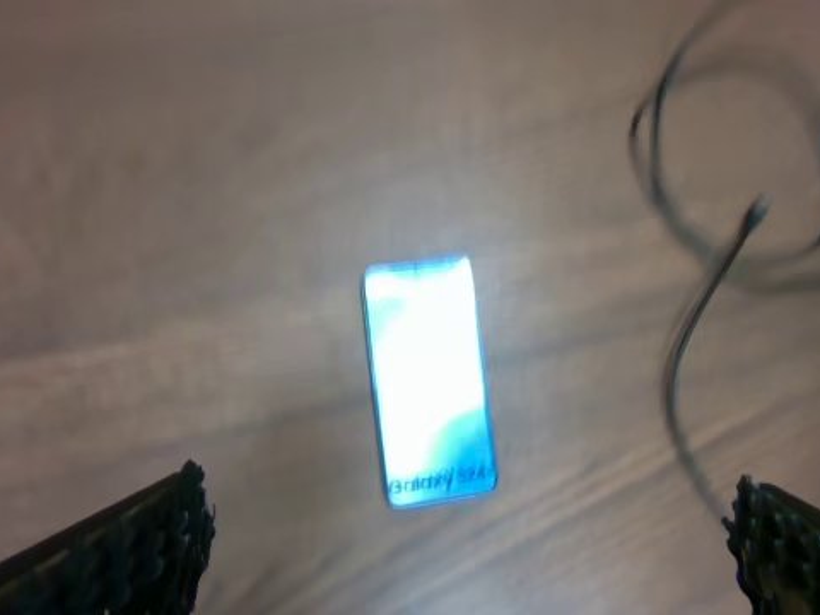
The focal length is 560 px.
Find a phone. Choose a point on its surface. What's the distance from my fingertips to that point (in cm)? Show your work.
Where the fingertips would meet: pixel (470, 505), depth ≈ 9.5 cm
Phone: pixel (434, 433), depth ≈ 37.3 cm
Ahead = object depth − fingertip depth = 37.3 − 9.5 = 27.8 cm
Right of the fingertips ≈ -2.7 cm
Down from the fingertips ≈ 5.0 cm
Straight-line distance = √(ahead² + right² + down²) = √(27.8² + (-2.7)² + 5.0²) = 28.4 cm
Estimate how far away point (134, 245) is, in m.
0.363
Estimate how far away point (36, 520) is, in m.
0.328
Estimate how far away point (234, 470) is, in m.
0.353
